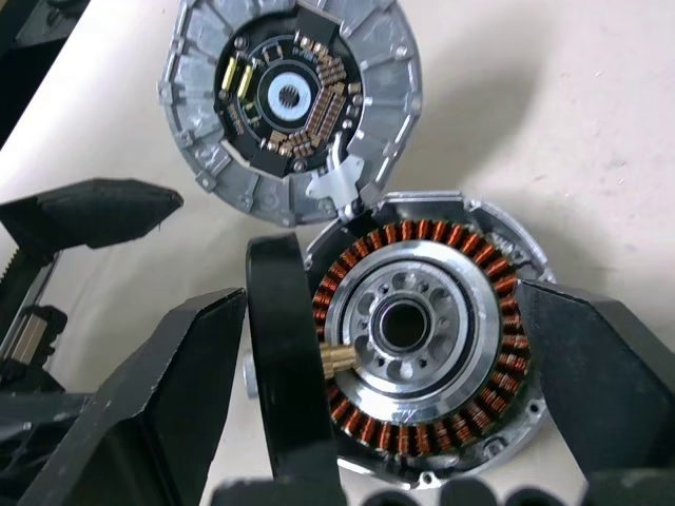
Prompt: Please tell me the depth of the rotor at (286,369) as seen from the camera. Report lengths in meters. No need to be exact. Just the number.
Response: 0.09

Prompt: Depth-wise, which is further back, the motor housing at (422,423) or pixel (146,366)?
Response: motor housing at (422,423)

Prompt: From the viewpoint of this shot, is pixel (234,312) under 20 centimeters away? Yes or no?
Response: yes

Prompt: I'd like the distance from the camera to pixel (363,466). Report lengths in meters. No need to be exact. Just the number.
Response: 0.14

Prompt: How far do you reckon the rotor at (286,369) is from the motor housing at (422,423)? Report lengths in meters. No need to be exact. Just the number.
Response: 0.07

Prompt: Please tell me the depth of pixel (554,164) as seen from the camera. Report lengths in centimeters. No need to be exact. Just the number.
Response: 16

